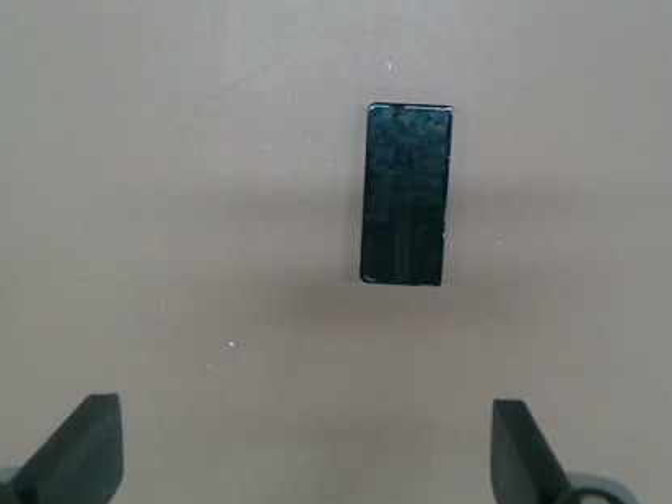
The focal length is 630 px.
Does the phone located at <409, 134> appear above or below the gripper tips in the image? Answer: The phone located at <409, 134> appears above the gripper tips in the image.
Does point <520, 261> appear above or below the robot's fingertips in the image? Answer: In the image, point <520, 261> is above the robot's fingertips.
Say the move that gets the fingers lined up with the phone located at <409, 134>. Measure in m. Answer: I'd say 0.061 metres to the right and 0.059 metres up.
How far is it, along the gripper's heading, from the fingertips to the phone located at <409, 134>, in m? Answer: It's 0.376 metres.
